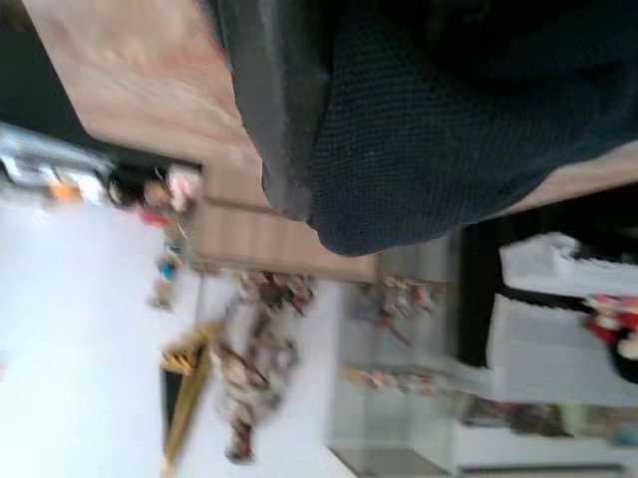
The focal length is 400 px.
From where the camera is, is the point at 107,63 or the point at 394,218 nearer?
the point at 394,218

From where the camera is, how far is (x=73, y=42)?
426 mm

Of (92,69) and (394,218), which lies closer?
(394,218)

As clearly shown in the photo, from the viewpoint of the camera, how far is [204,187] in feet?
3.722

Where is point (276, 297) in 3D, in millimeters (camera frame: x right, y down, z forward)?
(-134, 160, 1251)

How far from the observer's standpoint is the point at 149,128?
0.629 meters

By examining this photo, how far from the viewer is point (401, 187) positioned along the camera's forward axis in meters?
0.065

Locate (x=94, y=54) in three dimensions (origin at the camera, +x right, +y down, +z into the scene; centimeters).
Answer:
(-25.5, -21.8, 44.4)

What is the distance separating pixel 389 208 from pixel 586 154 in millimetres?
40

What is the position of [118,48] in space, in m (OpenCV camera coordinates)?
(-0.219, -0.216, 0.428)

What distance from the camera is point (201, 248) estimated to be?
110.4 cm

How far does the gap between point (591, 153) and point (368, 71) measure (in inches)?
1.81

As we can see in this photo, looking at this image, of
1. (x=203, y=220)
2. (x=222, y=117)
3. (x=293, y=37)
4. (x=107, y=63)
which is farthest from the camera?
(x=203, y=220)

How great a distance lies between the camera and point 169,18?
371 millimetres

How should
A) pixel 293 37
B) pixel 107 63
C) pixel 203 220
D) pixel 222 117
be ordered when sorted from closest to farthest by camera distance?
1. pixel 293 37
2. pixel 107 63
3. pixel 222 117
4. pixel 203 220

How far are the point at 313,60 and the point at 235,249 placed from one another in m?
1.091

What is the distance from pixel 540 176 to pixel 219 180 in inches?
44.73

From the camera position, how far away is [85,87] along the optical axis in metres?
0.521

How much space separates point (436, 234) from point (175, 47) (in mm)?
434

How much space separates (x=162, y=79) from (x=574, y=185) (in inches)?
24.97

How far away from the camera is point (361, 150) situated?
2.55 inches

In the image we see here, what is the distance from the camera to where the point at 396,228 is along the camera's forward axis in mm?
71

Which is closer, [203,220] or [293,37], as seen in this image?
[293,37]
